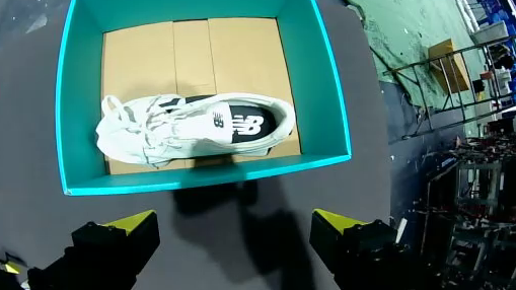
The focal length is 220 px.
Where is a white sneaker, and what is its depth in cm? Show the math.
Location: (194, 127)
Edge pixels: (195, 100), (196, 158)
Size in the image = sqrt((196 - 195)^2 + (158 - 100)^2) = 58 px
True size ≈ 7.4 cm
Depth = focal length * true size / size in the image = 220 * 7.4 / 58 = 28.1 cm
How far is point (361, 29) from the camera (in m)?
0.464
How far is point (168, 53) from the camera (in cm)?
35.4
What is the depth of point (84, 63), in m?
0.261
